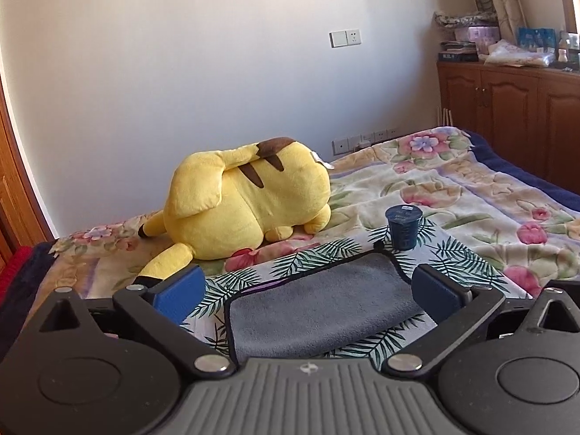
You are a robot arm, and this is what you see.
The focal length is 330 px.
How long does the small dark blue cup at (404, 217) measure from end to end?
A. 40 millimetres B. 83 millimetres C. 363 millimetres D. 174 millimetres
B.
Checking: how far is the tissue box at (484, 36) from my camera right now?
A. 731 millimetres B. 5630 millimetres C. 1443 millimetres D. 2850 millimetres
C.
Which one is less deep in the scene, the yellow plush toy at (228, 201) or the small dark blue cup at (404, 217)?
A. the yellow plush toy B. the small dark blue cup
B.
